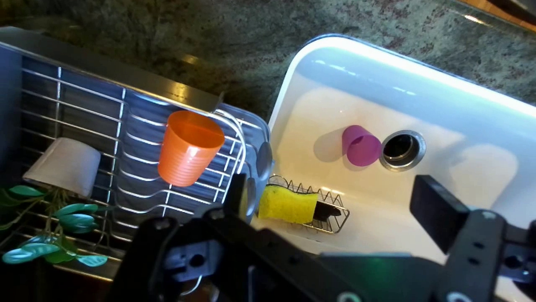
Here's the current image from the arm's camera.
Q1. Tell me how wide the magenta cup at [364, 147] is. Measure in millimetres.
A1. 100

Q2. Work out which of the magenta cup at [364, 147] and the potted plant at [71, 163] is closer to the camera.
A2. potted plant

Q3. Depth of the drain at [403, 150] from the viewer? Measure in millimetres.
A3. 781

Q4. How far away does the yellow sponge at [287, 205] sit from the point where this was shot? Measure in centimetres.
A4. 63.3

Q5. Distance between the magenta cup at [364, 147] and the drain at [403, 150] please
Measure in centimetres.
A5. 15.9

